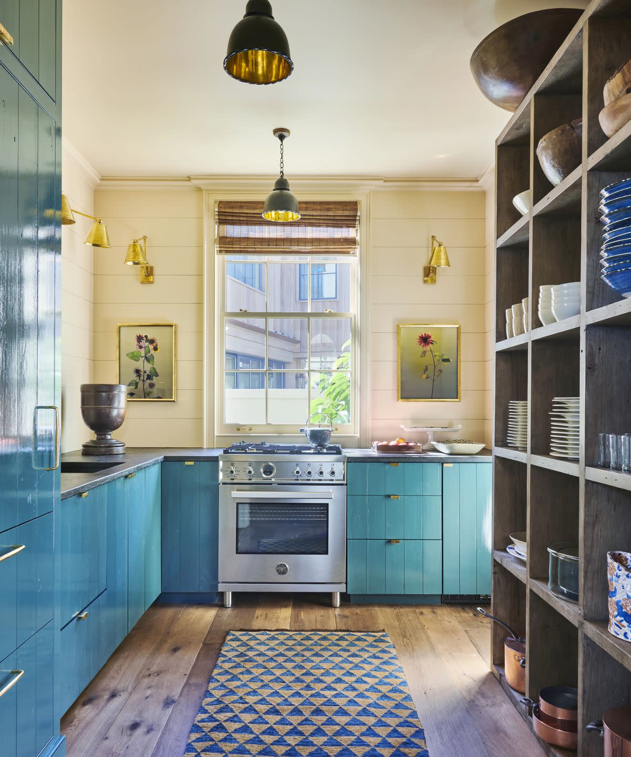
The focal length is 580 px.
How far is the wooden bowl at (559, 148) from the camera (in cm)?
200.2
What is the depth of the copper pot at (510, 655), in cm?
244.7
